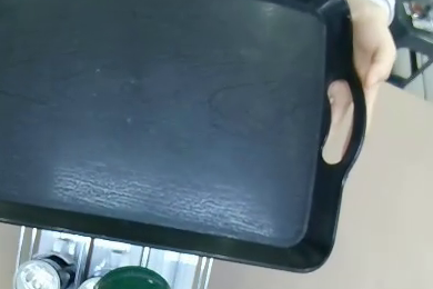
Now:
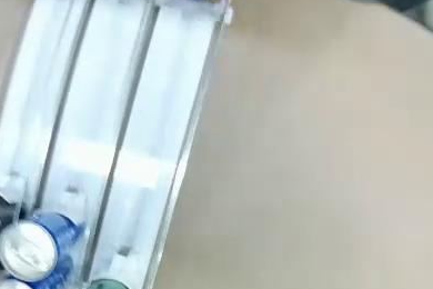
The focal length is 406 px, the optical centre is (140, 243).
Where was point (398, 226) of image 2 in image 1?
[389, 259]
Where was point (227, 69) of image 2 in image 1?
hidden
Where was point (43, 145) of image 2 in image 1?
hidden
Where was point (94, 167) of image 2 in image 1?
hidden
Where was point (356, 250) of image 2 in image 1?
[357, 284]
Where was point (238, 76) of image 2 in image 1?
hidden
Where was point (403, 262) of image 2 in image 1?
out of view
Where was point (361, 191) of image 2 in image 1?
[356, 234]
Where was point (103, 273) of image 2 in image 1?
out of view
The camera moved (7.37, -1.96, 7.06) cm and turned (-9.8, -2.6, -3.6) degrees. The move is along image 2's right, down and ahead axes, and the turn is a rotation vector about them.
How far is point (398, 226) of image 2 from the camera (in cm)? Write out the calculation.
In image 1: (389, 259)
Lens distortion: too large to triangulate
Depth by eye: about 45.0 cm
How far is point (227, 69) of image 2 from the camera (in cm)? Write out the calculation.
In image 1: hidden, so can't triangulate
Depth by eye: about 42.6 cm
